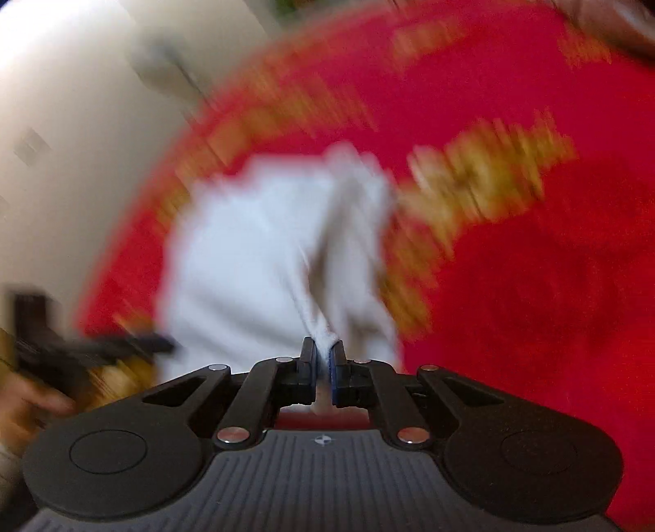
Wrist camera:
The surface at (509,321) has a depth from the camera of 19.5 cm.
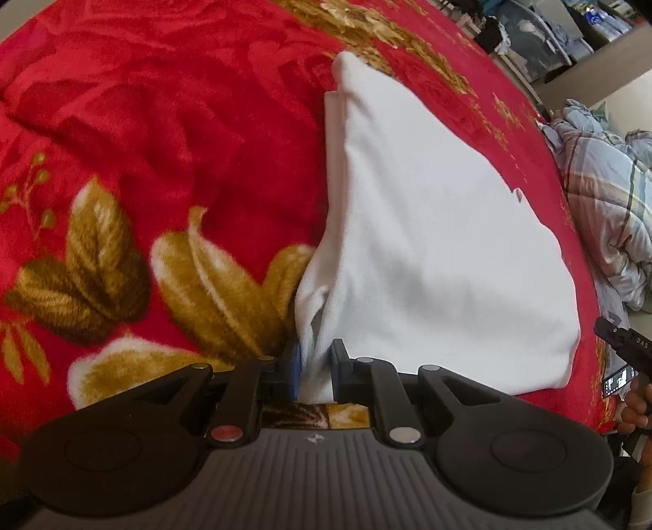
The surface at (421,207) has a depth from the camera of 19.8 cm.
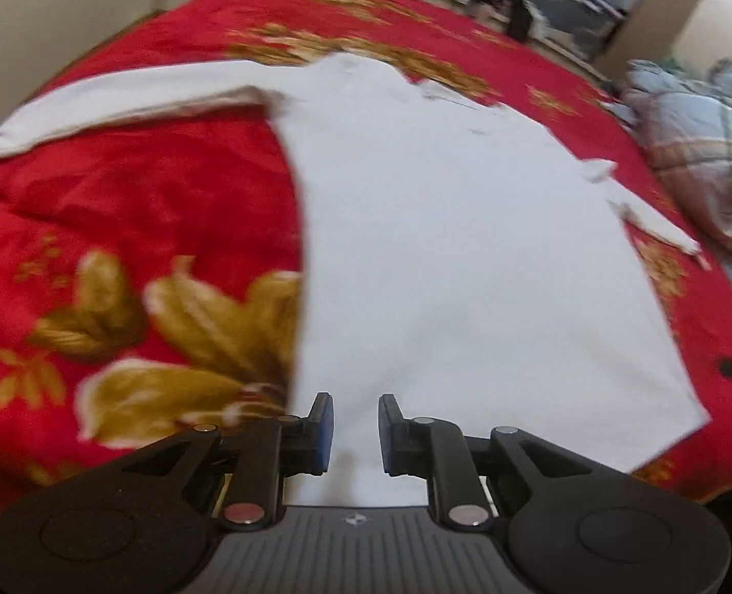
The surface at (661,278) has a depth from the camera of 40.6 cm.
